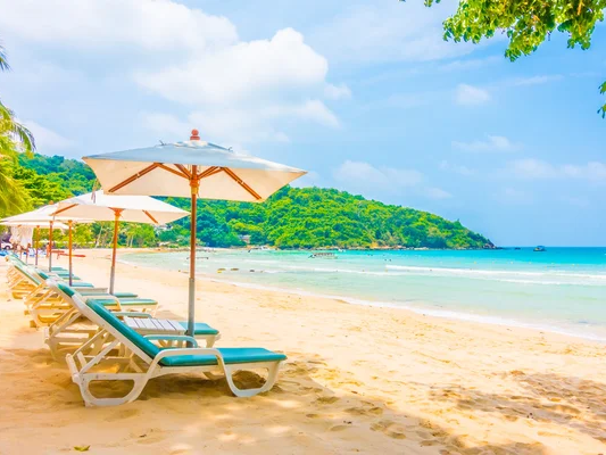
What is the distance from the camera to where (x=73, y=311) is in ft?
14.6

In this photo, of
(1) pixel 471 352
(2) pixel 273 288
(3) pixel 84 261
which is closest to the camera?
(1) pixel 471 352

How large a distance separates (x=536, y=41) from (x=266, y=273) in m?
27.2

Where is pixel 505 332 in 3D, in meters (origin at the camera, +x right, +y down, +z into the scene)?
(4.03, 2.10, 9.54)

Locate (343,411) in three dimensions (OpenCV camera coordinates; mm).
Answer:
(300, 1342, 3517)

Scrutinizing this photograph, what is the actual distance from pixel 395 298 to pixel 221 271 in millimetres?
18516

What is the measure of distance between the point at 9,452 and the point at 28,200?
26175 millimetres

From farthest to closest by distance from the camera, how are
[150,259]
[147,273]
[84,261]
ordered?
[150,259] > [84,261] > [147,273]

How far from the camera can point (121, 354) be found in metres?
4.52

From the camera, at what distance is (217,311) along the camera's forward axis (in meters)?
9.72

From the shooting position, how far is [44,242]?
166ft

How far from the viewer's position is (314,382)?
168 inches

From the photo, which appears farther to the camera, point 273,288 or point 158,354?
point 273,288

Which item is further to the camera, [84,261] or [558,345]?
[84,261]

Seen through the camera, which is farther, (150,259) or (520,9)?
(150,259)

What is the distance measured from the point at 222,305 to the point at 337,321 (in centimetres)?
321

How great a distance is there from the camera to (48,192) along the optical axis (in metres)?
35.4

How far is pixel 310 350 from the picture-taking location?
227 inches

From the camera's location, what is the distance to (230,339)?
6465mm

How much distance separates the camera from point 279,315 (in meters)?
9.49

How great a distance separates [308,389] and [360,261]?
51.1 metres

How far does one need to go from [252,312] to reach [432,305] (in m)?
7.55

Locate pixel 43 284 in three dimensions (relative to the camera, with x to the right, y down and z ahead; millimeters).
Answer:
(-3246, 720, 6090)
